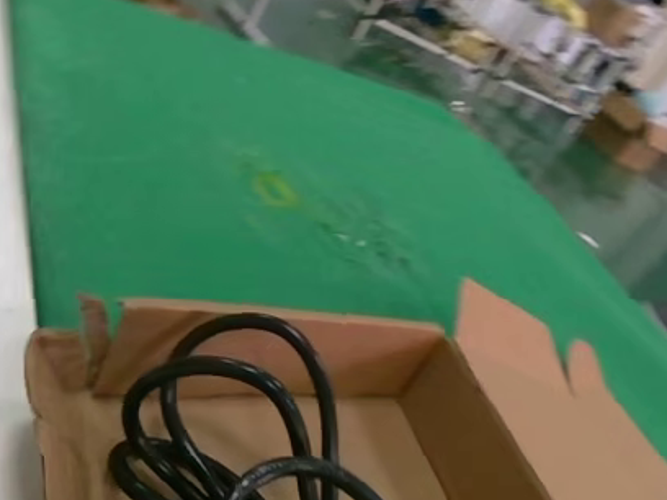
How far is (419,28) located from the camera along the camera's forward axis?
190.47 inches

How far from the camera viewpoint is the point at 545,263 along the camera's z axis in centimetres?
63.6

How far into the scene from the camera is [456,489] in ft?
1.058

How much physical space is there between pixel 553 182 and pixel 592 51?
181.9 centimetres

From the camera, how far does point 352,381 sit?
13.45 inches

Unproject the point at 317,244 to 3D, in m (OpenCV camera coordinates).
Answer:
(-0.011, -0.004, 0.467)

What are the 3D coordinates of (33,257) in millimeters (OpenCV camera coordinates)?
(-153, 4, 330)

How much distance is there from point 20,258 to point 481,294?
10.32 inches

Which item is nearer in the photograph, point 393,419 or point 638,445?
point 393,419

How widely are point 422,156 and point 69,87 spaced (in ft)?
1.233

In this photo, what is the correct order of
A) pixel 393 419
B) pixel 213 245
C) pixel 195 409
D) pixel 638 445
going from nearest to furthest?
pixel 195 409, pixel 393 419, pixel 213 245, pixel 638 445

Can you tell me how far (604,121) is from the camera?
5225 mm

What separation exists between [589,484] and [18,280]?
0.317m

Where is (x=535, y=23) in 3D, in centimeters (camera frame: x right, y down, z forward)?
(155.8, -174.4, 495.5)

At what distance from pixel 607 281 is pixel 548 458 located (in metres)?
0.412

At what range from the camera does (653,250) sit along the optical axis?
3.700m

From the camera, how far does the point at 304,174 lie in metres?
0.542

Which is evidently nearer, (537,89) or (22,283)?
(22,283)

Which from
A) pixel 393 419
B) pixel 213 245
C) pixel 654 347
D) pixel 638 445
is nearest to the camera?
pixel 393 419

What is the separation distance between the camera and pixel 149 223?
39.3 centimetres

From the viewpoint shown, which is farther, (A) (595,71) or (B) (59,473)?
(A) (595,71)

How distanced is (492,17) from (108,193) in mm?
4959

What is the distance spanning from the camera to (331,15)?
4.671 m
